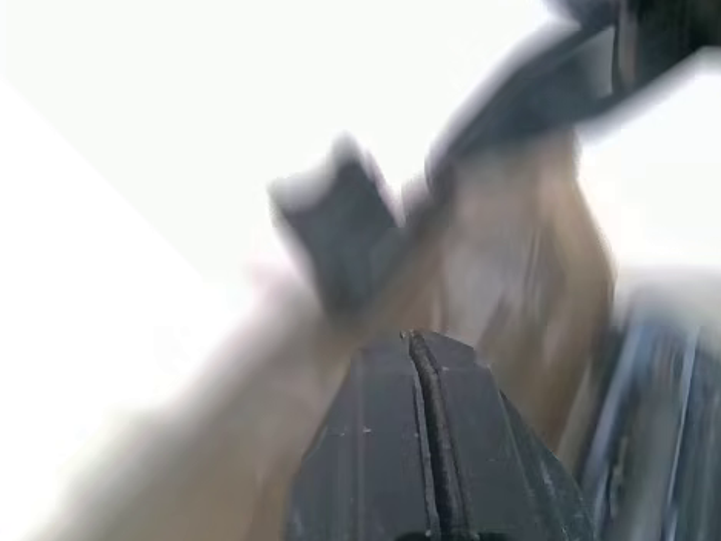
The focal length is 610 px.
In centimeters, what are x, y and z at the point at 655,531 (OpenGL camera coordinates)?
(9.0, -8.0, -18.1)

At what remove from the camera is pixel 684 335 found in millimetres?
250

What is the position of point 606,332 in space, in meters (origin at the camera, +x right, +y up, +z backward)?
(0.092, -0.023, -0.227)

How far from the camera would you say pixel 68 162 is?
29.0 centimetres

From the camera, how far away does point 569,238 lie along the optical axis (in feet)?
0.914

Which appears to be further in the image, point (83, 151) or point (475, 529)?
point (83, 151)

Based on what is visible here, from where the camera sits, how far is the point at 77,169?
0.286 meters

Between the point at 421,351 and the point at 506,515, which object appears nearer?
the point at 506,515

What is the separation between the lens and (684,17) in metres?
0.150

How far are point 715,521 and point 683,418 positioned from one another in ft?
0.114

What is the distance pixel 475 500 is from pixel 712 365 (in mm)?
223

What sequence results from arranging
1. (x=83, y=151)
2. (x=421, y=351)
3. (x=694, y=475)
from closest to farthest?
(x=421, y=351), (x=694, y=475), (x=83, y=151)

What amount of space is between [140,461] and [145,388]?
0.119 ft

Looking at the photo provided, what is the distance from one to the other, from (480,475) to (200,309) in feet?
0.586

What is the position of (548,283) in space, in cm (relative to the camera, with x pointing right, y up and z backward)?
(7.3, -0.5, -23.8)

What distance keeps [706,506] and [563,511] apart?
168 millimetres

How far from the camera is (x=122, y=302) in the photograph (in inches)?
8.74

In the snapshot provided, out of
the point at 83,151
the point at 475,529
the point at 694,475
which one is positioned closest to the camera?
the point at 475,529

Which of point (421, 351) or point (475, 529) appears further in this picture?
point (421, 351)

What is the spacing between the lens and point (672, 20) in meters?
0.151

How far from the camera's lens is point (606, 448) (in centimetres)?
18.7

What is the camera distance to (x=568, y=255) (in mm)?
262
